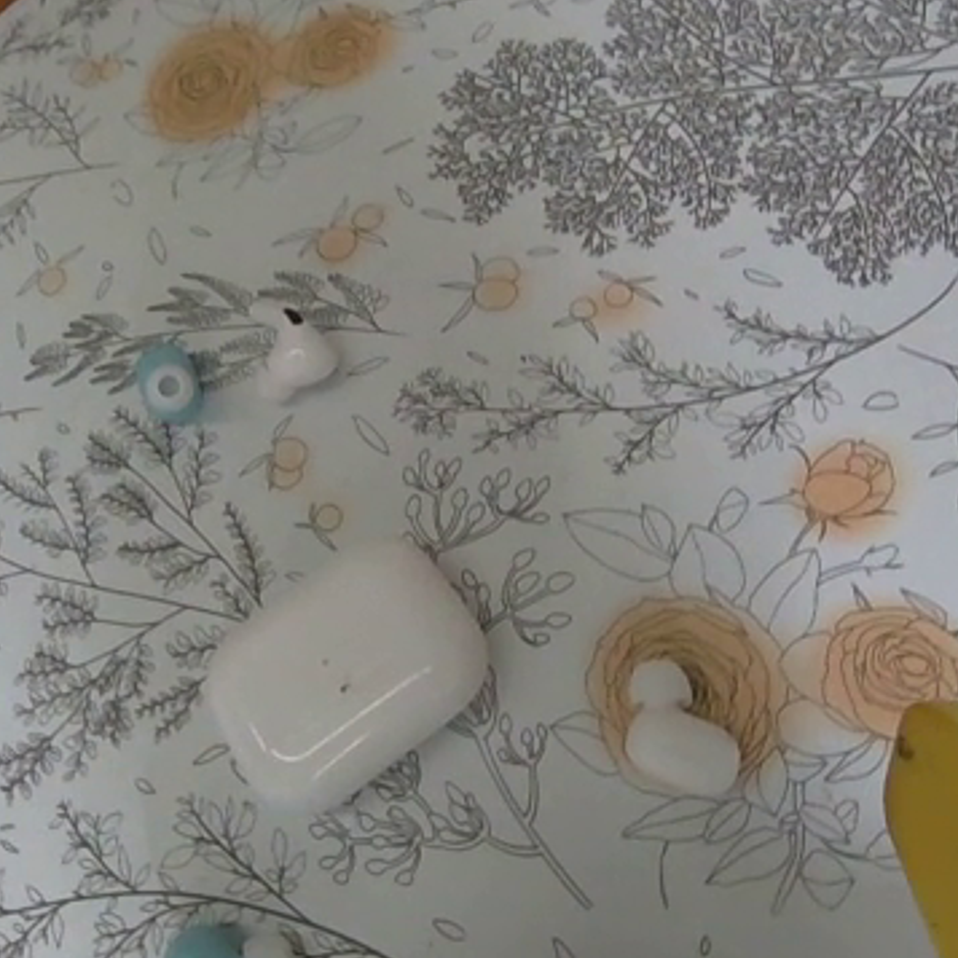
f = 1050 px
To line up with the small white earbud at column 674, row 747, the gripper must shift right.
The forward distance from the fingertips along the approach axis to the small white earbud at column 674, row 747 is 0.084 m.
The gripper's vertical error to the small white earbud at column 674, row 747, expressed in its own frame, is 0.083 m down.
